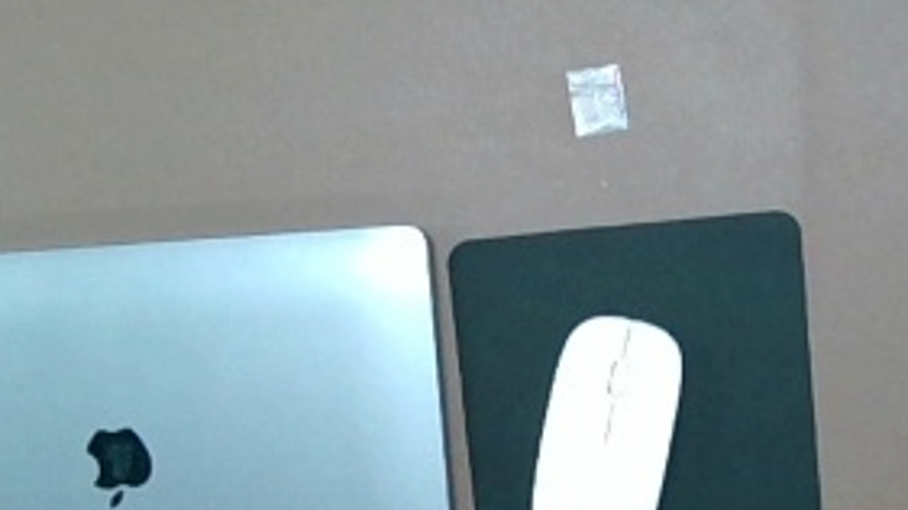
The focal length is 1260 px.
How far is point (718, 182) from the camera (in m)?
0.571
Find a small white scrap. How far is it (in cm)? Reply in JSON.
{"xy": [599, 85], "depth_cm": 56.7}
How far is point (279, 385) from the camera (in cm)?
58.2
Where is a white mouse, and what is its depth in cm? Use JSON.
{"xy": [605, 447], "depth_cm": 57.7}
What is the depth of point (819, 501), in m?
0.588
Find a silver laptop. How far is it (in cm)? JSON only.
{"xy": [130, 463], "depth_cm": 59.0}
